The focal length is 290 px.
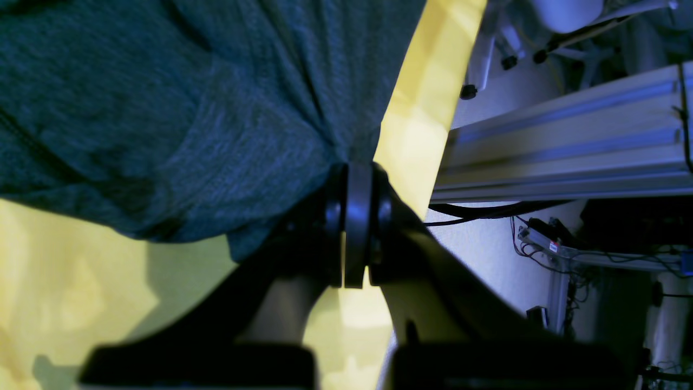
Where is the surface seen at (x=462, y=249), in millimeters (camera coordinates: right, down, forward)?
(544, 253, 1451)

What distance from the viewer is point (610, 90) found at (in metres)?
0.186

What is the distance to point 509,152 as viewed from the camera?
23.5 cm

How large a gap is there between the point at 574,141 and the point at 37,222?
28.0 cm

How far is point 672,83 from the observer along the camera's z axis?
16.2cm

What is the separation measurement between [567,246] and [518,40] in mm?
1357

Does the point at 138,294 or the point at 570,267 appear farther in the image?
the point at 570,267

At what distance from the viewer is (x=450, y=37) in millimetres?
223

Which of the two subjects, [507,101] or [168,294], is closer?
[168,294]

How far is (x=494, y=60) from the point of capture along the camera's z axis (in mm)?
1687

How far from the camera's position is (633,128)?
0.171 metres

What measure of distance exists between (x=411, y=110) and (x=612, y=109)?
124 mm

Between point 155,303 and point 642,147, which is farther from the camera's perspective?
point 642,147

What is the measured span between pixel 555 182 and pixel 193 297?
9.31 inches

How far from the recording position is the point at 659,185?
0.171 meters

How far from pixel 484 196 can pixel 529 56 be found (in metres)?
2.059

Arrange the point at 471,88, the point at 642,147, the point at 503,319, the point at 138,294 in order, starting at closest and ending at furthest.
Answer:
the point at 503,319, the point at 138,294, the point at 642,147, the point at 471,88

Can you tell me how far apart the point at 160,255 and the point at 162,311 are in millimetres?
23

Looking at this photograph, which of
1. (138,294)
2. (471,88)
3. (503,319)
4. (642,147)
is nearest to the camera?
(503,319)

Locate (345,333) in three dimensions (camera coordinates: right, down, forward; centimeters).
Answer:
(-0.4, 7.3, 15.8)

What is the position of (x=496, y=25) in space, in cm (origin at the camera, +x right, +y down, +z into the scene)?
(76.6, -91.6, 154.8)

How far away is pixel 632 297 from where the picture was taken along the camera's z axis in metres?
2.248

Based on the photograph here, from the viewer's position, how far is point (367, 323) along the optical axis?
0.544 feet
